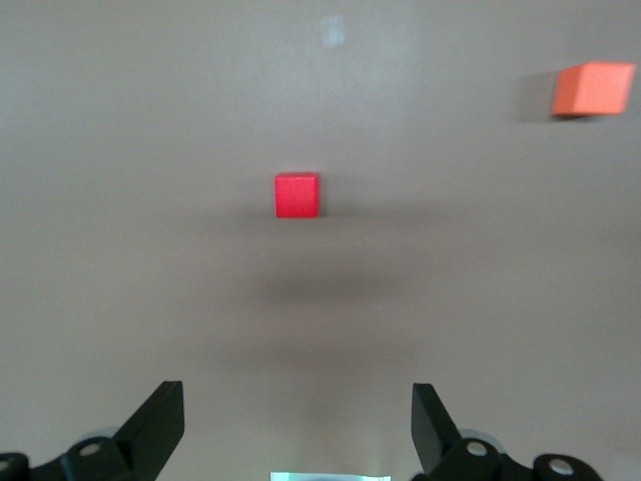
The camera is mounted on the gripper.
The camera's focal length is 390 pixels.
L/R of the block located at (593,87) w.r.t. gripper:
right
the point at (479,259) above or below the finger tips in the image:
above
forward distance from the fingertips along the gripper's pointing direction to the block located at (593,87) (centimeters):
26
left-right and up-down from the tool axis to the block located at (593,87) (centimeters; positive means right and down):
[29, -21]
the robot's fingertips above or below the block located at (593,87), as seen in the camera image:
below
